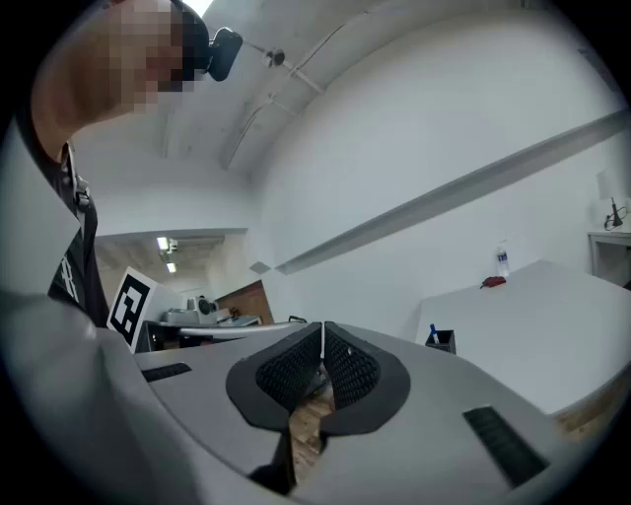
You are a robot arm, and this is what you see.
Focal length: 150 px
<question>Does the surface at <290, 283> fall at a range of less than 4 meters from the camera?</question>
<answer>yes</answer>
<question>What's the camera depth reading for the surface at <285, 122>?</question>
<answer>1.39 meters</answer>
<question>Let me know the depth of the surface at <273, 157>.</question>
<answer>1.56 meters</answer>
<question>Would you say the surface at <428, 183> sits under 0.35 meters away from the camera?</question>
<answer>no</answer>
<question>Depth estimate for the surface at <346, 130>, please.</question>
<answer>0.98 meters</answer>
<question>Camera distance of the surface at <333, 229>?</question>
<answer>1.14 meters</answer>
<question>From the camera, how far is the surface at <319, 204>?</question>
<answer>1.20 meters</answer>
<question>The surface at <346, 130> from the surface at <319, 204>, distance?</question>
<answer>0.64 meters</answer>
